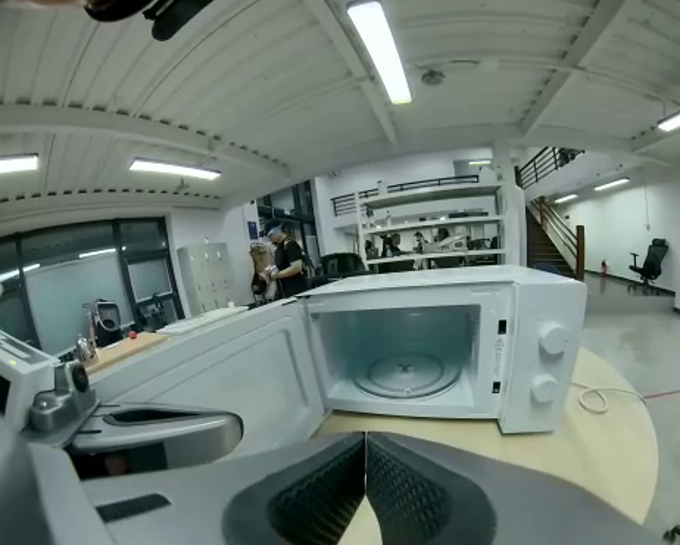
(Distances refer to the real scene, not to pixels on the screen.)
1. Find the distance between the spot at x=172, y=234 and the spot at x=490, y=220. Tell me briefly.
Roughly 5.21 m in a straight line.
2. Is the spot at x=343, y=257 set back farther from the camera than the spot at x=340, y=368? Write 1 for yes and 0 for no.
1
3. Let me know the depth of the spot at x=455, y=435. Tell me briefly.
Looks like 0.28 m.
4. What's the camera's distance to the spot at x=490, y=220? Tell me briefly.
About 2.67 m from the camera.
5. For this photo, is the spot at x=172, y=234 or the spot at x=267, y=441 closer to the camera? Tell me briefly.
The spot at x=267, y=441 is in front.
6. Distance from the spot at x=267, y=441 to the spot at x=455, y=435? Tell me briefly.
About 0.32 m apart.
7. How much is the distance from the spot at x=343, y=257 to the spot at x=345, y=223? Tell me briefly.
About 4.82 m, straight-line.
